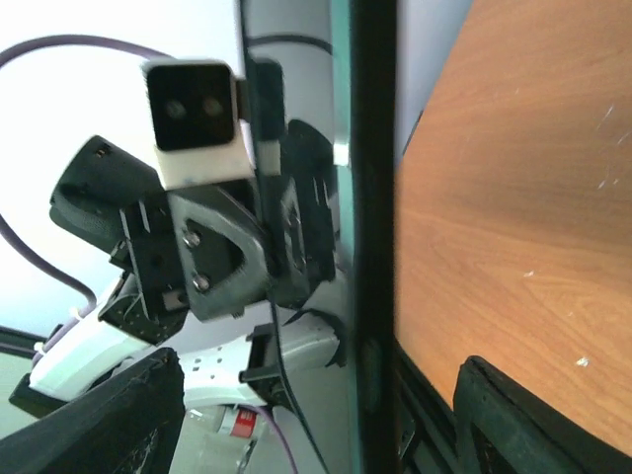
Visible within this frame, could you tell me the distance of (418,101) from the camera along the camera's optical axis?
68.7 cm

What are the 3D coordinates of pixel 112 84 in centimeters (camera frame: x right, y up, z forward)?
(-31.4, 23.2, 59.0)

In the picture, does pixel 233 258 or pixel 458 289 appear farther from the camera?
pixel 458 289

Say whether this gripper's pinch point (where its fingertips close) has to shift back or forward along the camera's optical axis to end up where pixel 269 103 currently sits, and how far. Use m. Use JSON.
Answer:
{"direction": "forward", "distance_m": 0.019}

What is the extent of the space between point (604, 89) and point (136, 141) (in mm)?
609

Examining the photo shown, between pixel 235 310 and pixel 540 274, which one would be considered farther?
pixel 540 274

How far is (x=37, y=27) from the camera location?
0.55 metres

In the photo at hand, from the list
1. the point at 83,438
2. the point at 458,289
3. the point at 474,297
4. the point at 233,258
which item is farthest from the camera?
the point at 458,289

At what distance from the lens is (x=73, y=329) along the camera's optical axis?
14.93 inches

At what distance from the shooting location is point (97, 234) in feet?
0.84

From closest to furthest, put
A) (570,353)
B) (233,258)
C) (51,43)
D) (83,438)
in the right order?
1. (83,438)
2. (233,258)
3. (570,353)
4. (51,43)

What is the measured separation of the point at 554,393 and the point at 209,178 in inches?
10.20

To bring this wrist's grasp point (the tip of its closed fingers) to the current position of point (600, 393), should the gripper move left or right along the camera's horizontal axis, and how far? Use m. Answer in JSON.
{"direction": "right", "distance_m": 0.170}

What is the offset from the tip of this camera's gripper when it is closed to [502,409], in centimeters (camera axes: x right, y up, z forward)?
(3.5, -0.1, -2.1)

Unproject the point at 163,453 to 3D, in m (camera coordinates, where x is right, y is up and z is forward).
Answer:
(-0.036, -0.051, 0.090)

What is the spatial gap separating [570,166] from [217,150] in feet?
0.92

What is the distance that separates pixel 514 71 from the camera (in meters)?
0.43

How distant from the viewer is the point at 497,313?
325 millimetres

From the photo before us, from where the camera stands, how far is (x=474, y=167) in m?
0.43

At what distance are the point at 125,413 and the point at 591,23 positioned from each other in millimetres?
455

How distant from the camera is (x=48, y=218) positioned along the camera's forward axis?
0.63m

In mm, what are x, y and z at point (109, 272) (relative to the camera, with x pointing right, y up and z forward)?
(-361, -64, 670)

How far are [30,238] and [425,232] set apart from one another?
2.069 feet

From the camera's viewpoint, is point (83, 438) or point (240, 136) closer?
point (83, 438)

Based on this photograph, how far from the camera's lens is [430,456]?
33.2cm

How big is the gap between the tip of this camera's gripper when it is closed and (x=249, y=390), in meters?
0.32

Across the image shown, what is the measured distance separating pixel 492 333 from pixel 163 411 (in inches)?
11.86
